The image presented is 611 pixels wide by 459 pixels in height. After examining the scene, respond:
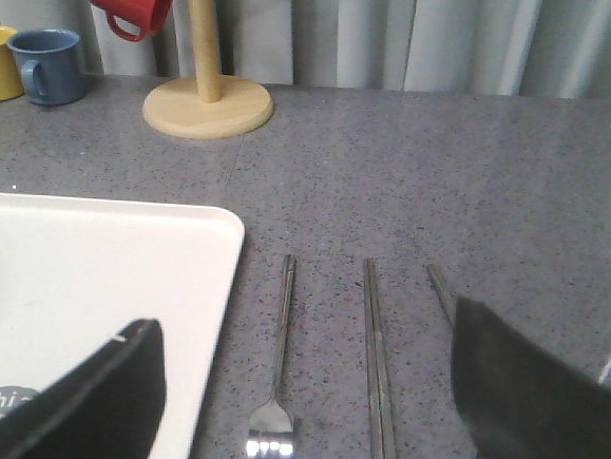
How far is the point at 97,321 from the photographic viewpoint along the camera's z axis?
0.353 m

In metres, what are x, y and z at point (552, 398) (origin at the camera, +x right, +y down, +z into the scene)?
(0.036, 0.025, 0.079)

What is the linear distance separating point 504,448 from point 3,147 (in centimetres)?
56.1

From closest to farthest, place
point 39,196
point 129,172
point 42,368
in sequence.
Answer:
point 42,368 < point 39,196 < point 129,172

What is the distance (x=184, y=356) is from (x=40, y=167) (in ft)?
0.910

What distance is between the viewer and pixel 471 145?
558mm

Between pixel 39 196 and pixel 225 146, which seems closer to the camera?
pixel 39 196

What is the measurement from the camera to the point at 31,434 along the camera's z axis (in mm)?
73

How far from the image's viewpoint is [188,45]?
0.652 metres

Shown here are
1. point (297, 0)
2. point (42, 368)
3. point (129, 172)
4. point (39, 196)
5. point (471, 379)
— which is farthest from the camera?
point (297, 0)

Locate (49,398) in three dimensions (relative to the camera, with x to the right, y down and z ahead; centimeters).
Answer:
(-4.0, 2.6, 8.2)

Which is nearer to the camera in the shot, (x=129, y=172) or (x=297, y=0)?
(x=129, y=172)

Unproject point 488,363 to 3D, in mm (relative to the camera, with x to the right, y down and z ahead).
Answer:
(34, 25, 99)

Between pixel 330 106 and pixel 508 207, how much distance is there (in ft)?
0.816

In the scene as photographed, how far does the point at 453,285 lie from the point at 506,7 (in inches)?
15.24

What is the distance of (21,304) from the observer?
1.185 ft

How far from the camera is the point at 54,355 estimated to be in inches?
13.07

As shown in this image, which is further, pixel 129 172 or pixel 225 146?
pixel 225 146

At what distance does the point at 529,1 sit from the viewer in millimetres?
588

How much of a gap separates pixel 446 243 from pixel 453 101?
0.905 feet

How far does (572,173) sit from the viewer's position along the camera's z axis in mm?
518

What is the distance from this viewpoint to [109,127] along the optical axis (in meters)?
0.562

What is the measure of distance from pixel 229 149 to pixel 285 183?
0.276 ft
